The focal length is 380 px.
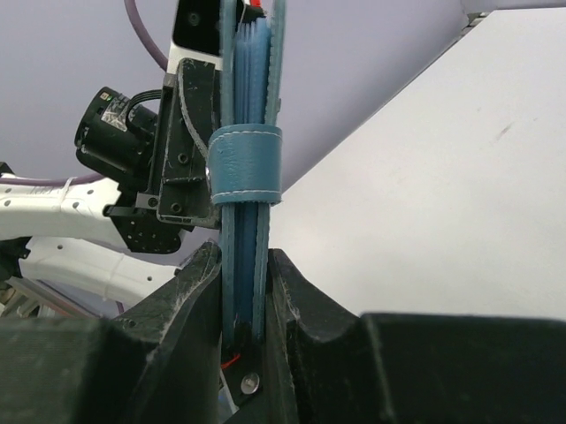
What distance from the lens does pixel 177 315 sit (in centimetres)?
8.0

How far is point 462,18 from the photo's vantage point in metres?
0.873

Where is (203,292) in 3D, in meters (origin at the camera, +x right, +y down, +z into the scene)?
(-0.021, 0.021, 0.098)

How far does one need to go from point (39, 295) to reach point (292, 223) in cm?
47.2

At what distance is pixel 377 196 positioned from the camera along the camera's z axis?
630 millimetres

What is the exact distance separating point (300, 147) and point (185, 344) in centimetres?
78.5

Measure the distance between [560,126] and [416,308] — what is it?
0.308m

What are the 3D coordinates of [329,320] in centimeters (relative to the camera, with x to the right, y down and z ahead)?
(0.9, 2.3, 8.1)

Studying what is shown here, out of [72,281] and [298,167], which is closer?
[72,281]

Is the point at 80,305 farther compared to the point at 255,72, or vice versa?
the point at 80,305

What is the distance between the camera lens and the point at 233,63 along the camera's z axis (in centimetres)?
11.4

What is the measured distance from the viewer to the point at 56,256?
45.2cm

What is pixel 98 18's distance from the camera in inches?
23.07

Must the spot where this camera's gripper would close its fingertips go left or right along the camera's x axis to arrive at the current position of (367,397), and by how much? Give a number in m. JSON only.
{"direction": "right", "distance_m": 0.025}

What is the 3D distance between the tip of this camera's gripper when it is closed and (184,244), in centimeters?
70.0

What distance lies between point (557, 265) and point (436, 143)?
0.910 feet

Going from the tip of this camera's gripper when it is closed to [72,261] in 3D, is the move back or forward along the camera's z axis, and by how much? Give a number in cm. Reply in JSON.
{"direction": "forward", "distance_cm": 30.8}

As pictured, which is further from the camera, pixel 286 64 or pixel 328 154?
pixel 328 154

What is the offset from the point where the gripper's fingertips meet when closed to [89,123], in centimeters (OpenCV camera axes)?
(-13.1, -8.5, 12.8)

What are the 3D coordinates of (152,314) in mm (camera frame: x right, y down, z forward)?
(-28, 22, 80)

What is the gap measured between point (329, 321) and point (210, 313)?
42 millimetres

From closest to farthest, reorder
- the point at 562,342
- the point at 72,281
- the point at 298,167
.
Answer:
the point at 562,342 < the point at 72,281 < the point at 298,167

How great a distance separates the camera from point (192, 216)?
0.214 meters

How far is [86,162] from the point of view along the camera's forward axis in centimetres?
29.6

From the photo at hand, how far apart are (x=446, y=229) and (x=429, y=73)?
400mm

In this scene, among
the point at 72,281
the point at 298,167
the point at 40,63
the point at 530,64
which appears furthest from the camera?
the point at 298,167

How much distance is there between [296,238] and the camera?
67.5 cm
